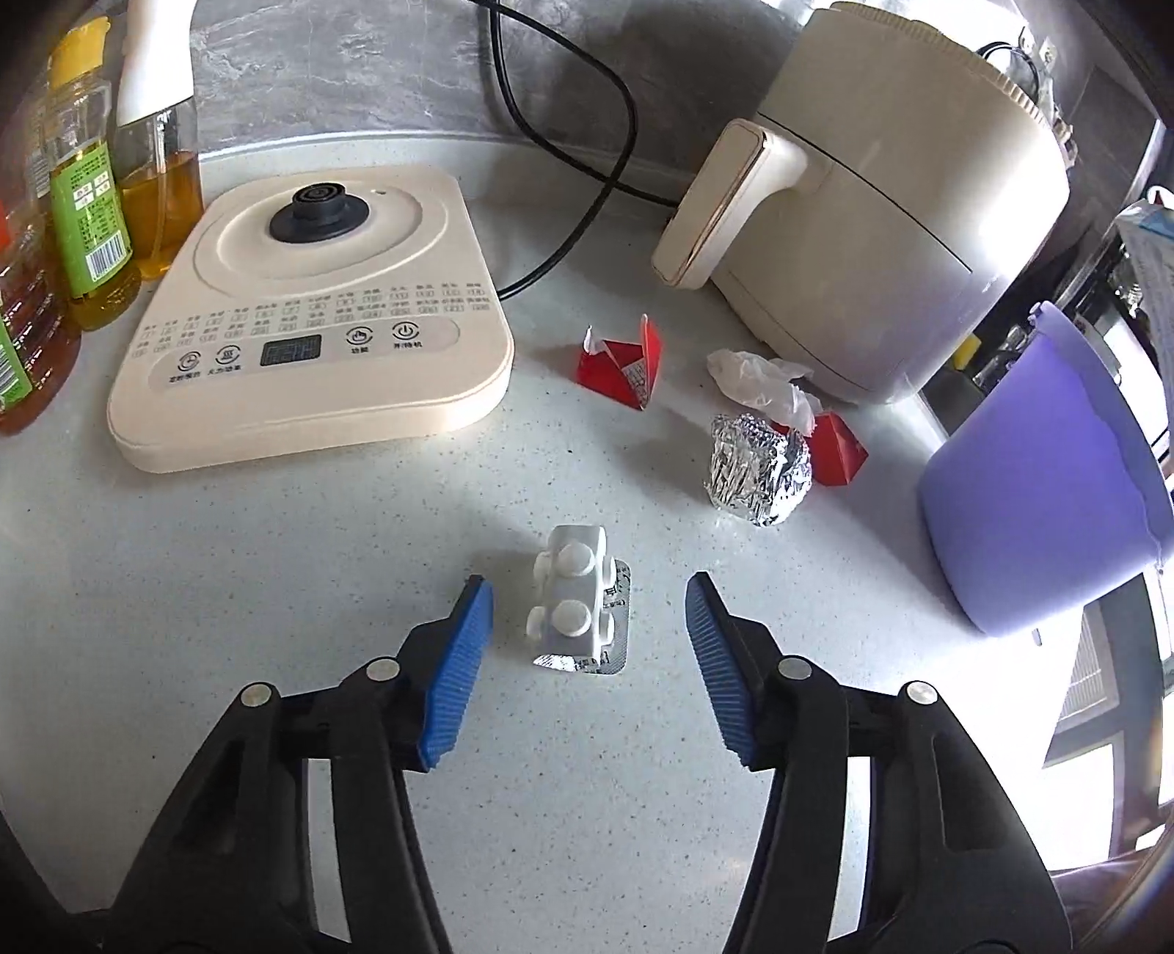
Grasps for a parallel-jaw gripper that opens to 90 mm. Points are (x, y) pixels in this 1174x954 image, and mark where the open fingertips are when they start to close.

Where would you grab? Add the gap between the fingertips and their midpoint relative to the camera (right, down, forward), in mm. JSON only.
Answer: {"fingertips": [[677, 423], [790, 547]], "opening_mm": 72, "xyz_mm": [63, 6, 184]}

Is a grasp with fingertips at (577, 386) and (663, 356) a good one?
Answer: Yes

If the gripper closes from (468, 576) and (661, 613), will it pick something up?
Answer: Yes

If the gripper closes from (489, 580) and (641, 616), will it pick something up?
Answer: Yes

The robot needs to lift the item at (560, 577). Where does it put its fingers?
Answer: [[491, 582], [636, 621]]

